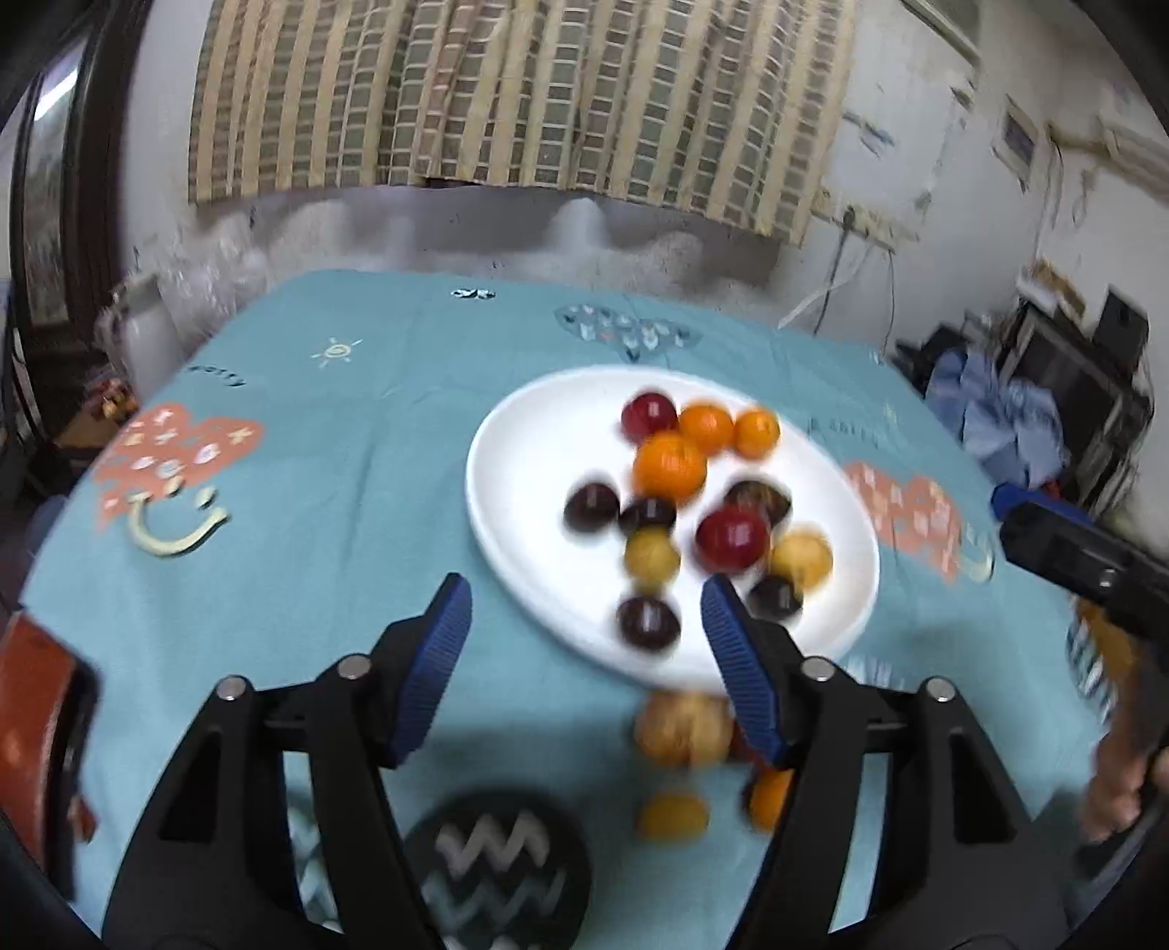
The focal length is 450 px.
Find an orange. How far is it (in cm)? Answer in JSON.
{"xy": [667, 466], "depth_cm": 25.0}
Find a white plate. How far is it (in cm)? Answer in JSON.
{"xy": [554, 433], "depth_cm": 29.7}
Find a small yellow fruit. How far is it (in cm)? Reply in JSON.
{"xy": [671, 816], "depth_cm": 12.5}
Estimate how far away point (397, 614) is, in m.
0.185
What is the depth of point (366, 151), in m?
0.622
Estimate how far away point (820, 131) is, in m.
0.646
